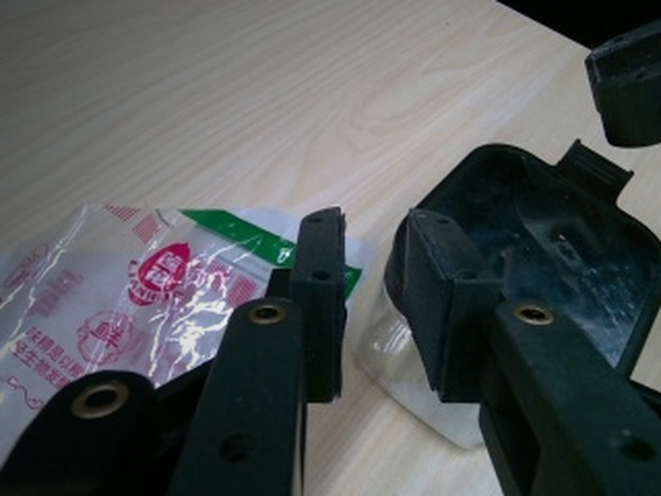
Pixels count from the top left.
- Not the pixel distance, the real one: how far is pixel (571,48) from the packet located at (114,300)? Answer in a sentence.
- The packet located at (114,300) lies at a distance from pixel (571,48) of about 393 mm.
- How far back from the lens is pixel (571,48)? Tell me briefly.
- In camera coordinates, pixel (571,48) has a depth of 368 mm.
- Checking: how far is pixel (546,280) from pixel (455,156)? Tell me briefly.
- The 3D distance between pixel (546,280) and pixel (455,156) comes to 168 mm.
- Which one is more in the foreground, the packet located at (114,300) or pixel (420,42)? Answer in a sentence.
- Between pixel (420,42) and the packet located at (114,300), the nearer to the camera turns out to be the packet located at (114,300).
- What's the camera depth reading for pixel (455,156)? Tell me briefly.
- Pixel (455,156) sits 280 mm from the camera.
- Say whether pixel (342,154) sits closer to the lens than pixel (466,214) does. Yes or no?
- no
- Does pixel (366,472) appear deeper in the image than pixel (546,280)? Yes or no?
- yes
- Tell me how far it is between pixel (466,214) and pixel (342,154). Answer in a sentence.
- Taking depth into account, pixel (466,214) and pixel (342,154) are 144 mm apart.
